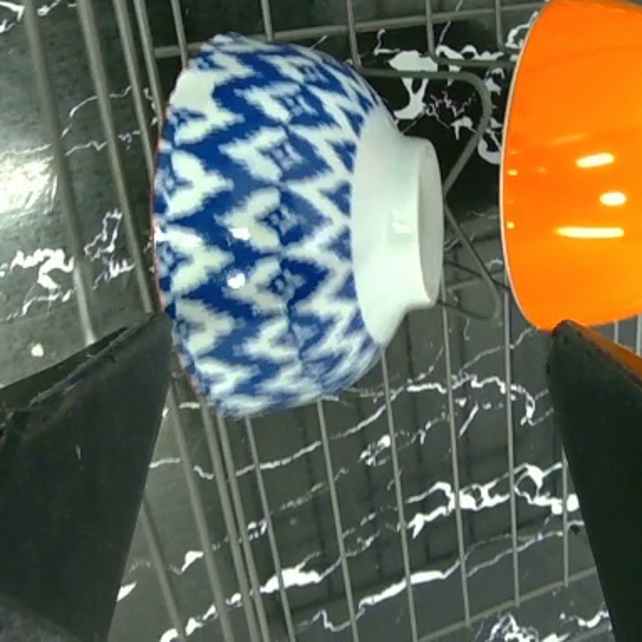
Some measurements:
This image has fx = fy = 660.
Operator: teleop check: sideways distance from claw to the dish rack at column 245, row 592? Use millimetres. Return JSON. Count right as positive.
Robot: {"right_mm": -55}
Operator: Euclidean distance, fingertips → the patterned bowl at column 300, row 227? Use millimetres. Return JSON.
Robot: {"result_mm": 28}
